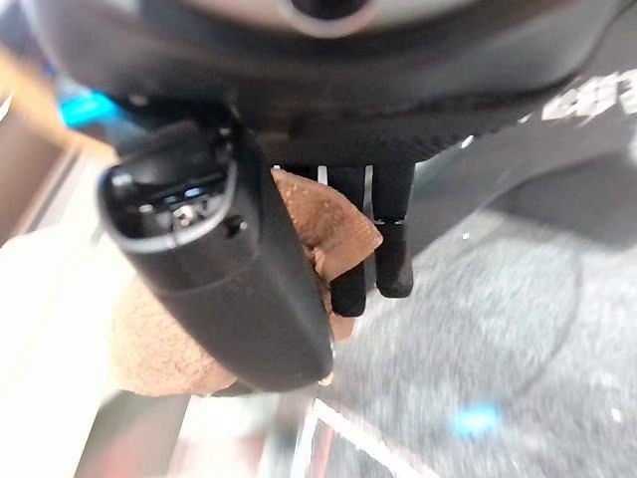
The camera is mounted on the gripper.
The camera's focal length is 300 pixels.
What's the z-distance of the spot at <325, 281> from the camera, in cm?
12.0 cm.
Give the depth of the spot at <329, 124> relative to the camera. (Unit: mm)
55 mm.
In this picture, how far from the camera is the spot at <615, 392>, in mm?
111 mm.
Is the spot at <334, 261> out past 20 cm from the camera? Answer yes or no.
No.
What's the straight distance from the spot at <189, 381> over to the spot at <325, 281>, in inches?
2.3 in.
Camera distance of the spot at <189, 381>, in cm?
8.4 cm.
